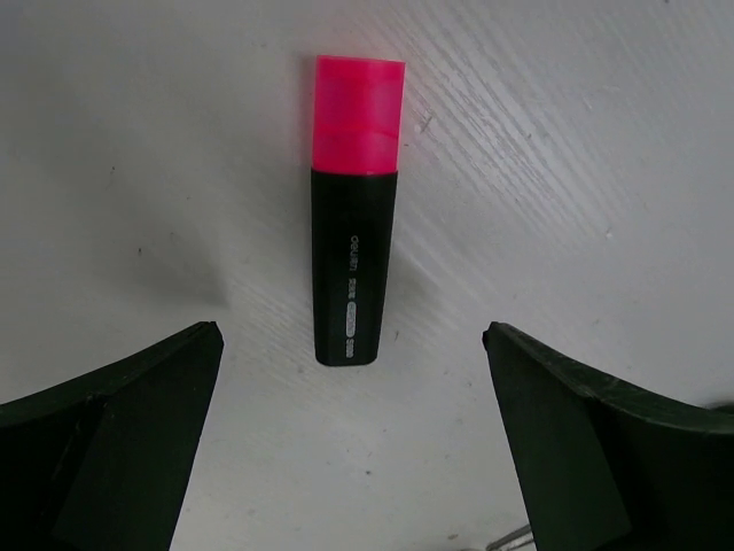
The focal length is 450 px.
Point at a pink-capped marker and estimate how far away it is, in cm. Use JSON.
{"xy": [358, 91], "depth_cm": 12.7}
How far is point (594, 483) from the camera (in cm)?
8.0
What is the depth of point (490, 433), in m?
0.211
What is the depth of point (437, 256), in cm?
17.0
